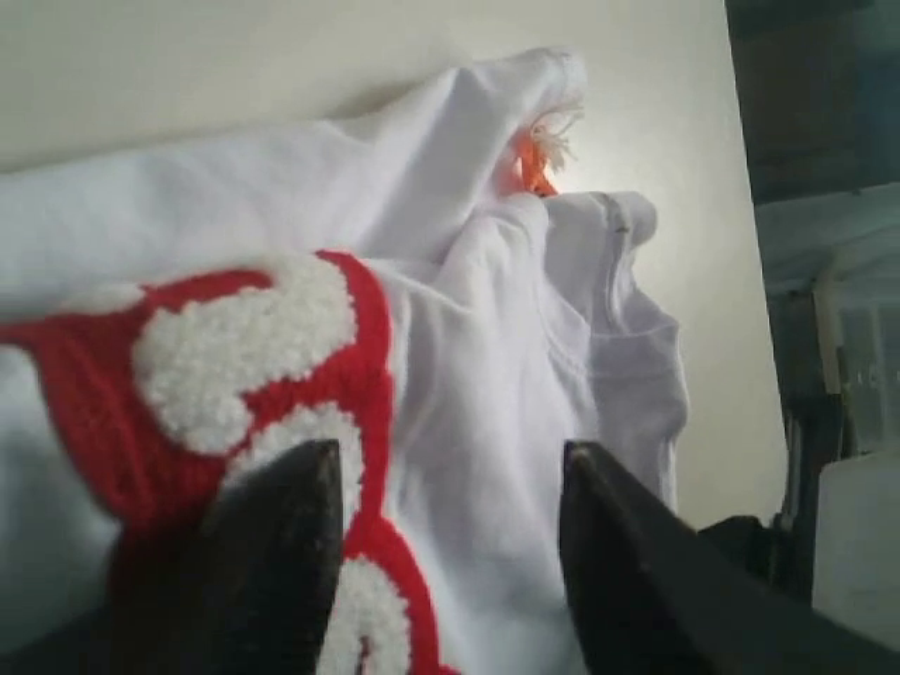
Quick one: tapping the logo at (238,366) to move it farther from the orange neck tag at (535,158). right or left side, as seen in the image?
Right
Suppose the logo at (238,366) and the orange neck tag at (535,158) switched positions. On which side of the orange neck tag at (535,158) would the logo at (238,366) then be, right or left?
Right
